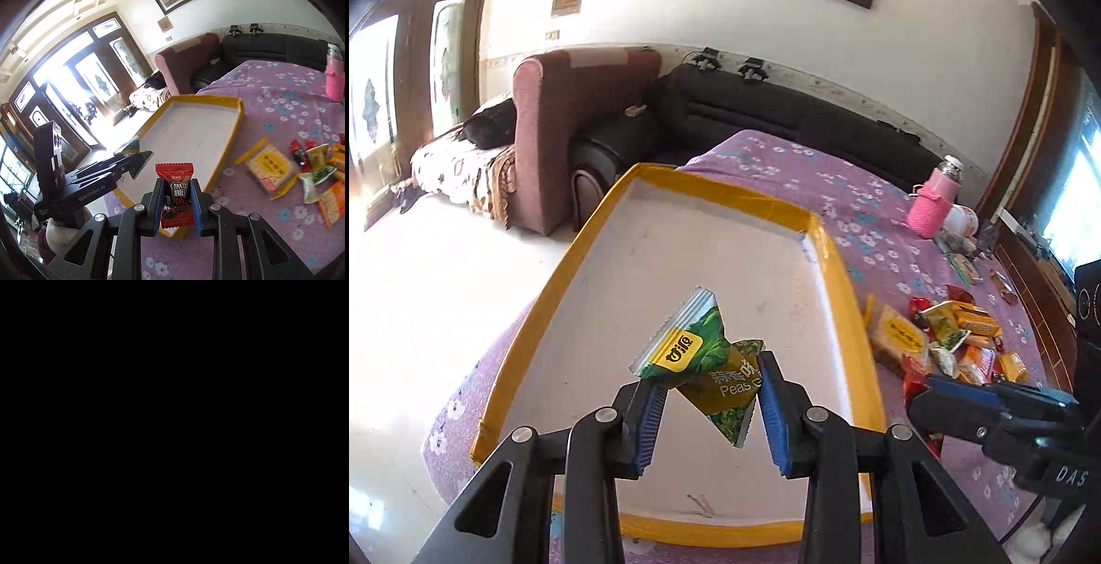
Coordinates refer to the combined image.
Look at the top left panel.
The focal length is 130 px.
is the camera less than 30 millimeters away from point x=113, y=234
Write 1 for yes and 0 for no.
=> 0
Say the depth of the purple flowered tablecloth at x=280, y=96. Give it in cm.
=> 26.2
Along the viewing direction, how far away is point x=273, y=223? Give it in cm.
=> 13.0
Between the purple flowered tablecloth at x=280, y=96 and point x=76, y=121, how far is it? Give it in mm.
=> 2823
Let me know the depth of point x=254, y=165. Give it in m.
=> 0.187
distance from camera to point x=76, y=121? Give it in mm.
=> 2000
